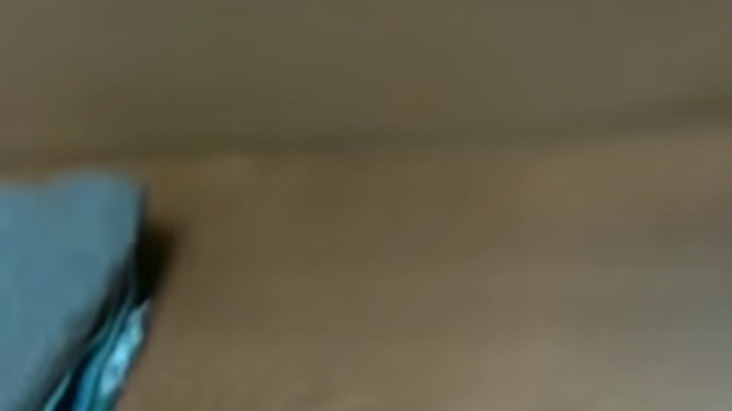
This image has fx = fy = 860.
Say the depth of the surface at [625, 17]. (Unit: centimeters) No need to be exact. Somewhere near 60 centimeters.
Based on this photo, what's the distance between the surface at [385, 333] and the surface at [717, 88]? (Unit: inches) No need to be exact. Somewhere around 12 inches.
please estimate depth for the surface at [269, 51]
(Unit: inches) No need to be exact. 29 inches.
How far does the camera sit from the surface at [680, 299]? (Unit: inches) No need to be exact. It's roughly 23 inches from the lens.
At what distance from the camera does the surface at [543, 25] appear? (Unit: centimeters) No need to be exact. I'd say 63 centimeters.
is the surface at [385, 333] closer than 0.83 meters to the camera yep
